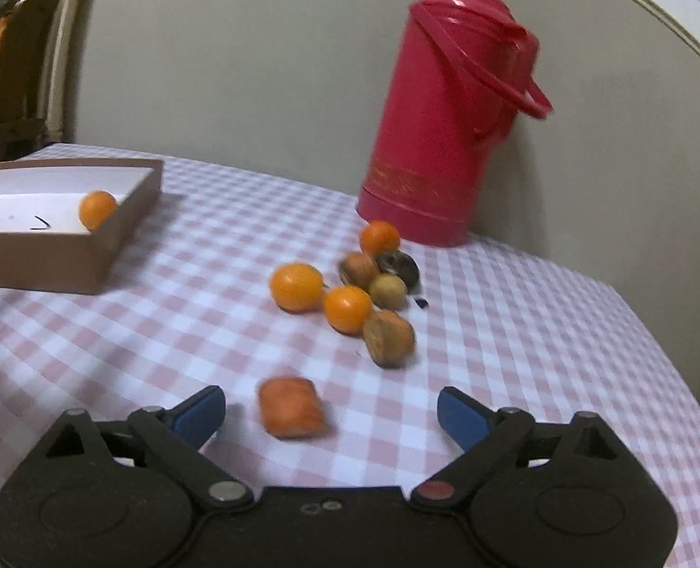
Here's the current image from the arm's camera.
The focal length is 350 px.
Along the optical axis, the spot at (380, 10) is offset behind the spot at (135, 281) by eight inches.
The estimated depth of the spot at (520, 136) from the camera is eighteen inches.
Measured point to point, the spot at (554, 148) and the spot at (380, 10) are thirteen inches apart.
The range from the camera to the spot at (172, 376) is six inches.
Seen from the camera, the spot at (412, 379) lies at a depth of eight inches.
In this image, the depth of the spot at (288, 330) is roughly nine inches.
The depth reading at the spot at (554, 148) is eighteen inches.
